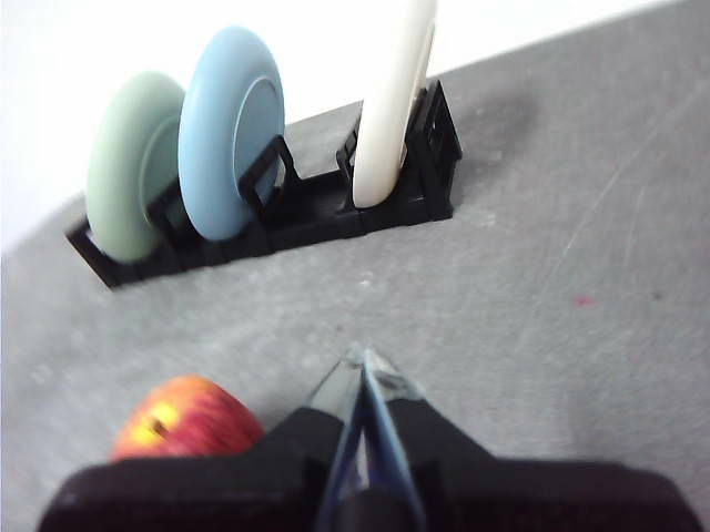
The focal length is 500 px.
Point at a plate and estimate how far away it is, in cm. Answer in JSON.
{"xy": [233, 110], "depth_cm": 40.3}
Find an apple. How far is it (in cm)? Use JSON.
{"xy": [189, 416], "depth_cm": 24.3}
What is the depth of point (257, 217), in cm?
47.3
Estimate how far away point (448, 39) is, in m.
0.70
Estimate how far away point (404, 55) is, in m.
0.33
